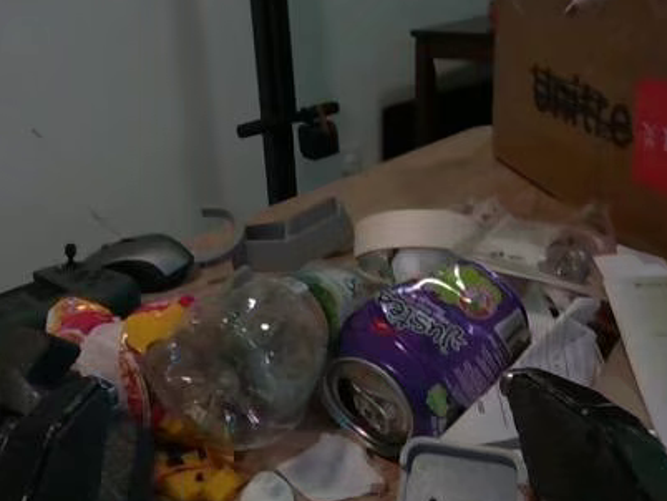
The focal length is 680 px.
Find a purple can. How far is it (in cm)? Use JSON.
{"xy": [435, 340], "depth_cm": 30.3}
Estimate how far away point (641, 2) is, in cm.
39.4
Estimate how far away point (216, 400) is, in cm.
26.9
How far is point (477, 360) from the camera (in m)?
0.30
